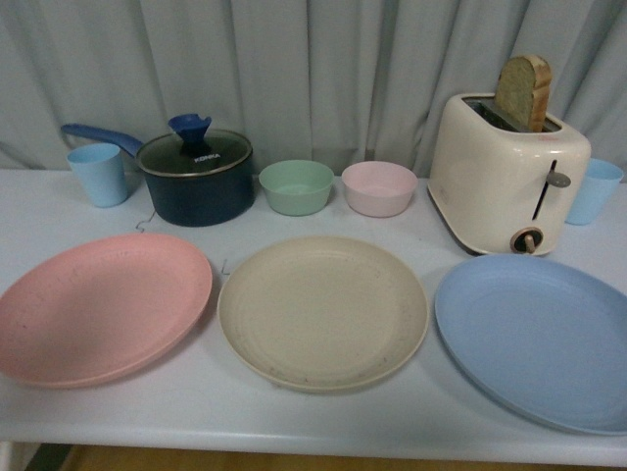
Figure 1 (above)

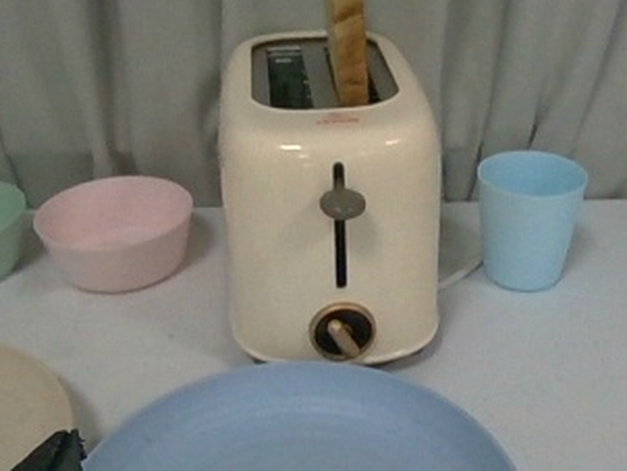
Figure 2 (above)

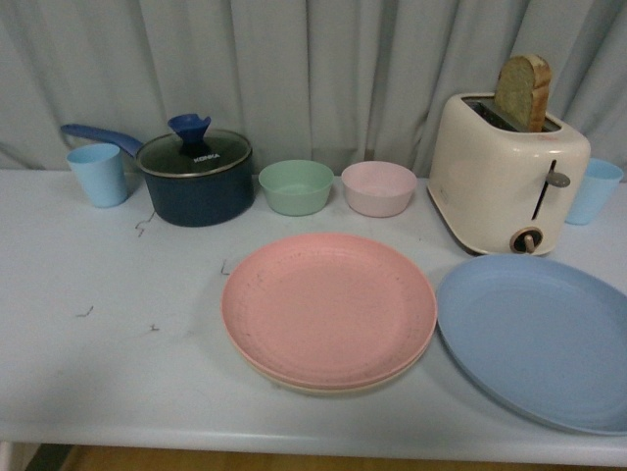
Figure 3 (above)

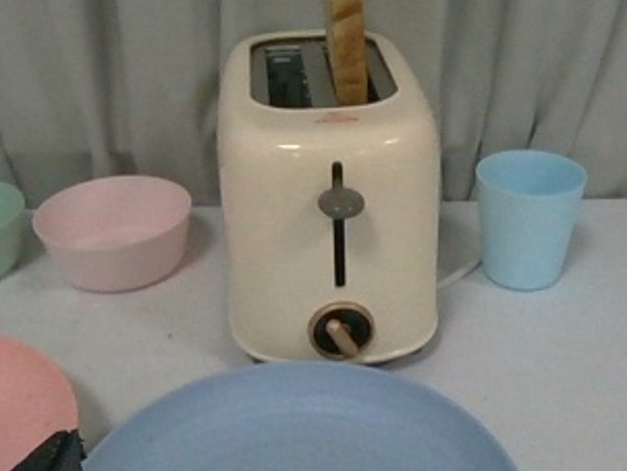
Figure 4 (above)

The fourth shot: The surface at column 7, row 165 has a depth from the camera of 68.4 centimetres.
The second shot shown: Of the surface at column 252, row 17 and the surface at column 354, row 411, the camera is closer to the surface at column 354, row 411.
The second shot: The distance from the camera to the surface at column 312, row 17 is 62.8 centimetres.
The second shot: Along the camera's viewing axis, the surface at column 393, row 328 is 50.8 centimetres out.
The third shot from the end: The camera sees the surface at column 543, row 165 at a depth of 62.1 centimetres.
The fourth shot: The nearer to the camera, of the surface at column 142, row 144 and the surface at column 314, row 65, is the surface at column 314, row 65.
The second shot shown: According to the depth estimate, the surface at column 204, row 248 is 67.6 centimetres from the camera.
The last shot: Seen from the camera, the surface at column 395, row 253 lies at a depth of 48.5 centimetres.
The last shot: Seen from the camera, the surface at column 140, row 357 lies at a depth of 54.6 centimetres.
